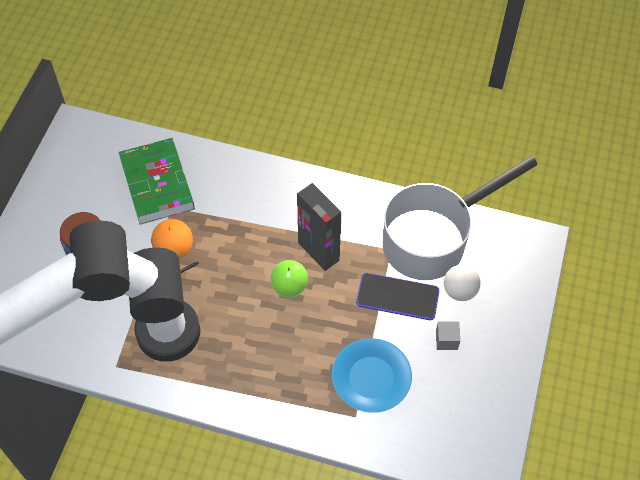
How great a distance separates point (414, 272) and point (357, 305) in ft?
0.42

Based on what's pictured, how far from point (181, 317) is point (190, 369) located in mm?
108

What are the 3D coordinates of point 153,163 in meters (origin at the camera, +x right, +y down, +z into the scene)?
(-0.346, -0.159, 2.079)

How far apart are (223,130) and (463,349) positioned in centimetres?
165.0

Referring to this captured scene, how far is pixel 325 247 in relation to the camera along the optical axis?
1.90 m

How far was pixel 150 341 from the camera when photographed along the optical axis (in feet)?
6.12

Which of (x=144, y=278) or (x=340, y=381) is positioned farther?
(x=340, y=381)

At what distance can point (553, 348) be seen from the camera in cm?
292.6

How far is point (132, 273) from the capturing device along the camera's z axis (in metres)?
1.66

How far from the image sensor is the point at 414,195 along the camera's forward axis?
200.5 cm

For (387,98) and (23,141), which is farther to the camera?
(387,98)

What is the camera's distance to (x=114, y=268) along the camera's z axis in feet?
5.24

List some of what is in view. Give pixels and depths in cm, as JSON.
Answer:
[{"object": "box", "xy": [319, 226], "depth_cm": 186.3}, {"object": "block", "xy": [447, 335], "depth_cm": 186.8}]

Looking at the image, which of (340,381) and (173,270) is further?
(340,381)

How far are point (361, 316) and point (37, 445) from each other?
109.1 cm

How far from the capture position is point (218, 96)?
11.156 feet

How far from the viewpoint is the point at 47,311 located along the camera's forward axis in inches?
63.34

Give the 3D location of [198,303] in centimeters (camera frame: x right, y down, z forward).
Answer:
(-23.6, 12.4, 194.5)
